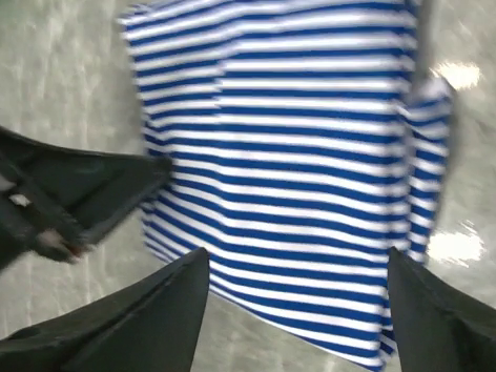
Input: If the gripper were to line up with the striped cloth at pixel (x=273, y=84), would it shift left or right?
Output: Left.
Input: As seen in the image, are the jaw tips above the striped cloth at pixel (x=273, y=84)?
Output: No.
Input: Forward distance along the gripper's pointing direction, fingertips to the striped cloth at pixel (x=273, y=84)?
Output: Approx. 0.108 meters.
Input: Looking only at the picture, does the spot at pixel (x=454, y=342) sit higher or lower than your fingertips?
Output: Lower.
